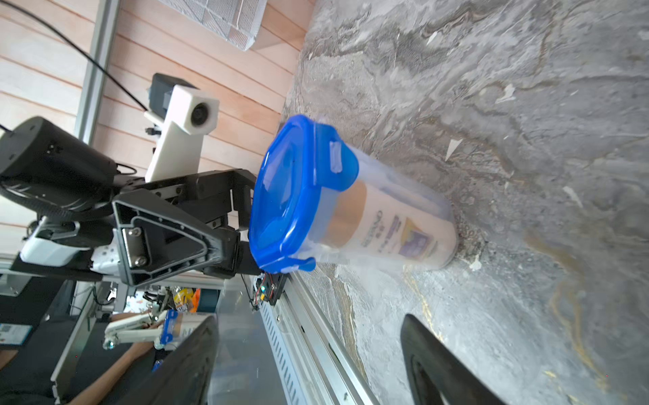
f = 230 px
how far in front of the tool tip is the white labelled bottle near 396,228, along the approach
About 58 mm along the axis.

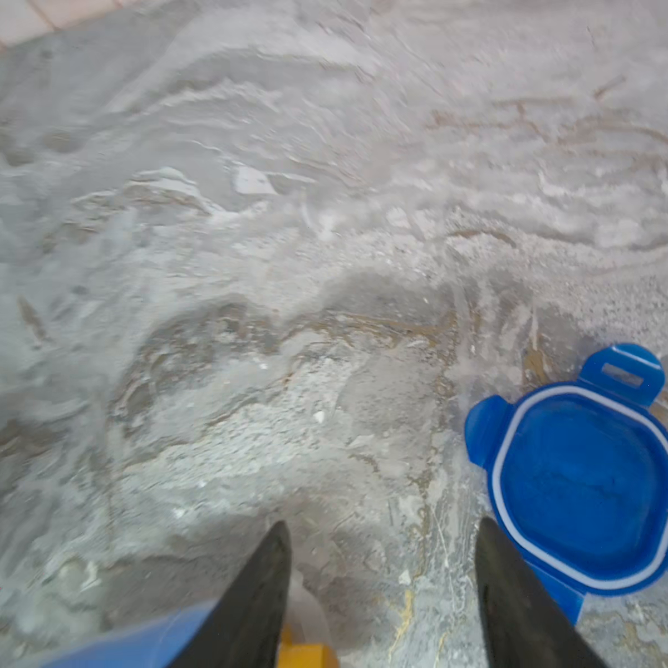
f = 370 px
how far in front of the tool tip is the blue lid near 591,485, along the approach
About 69 mm along the axis.

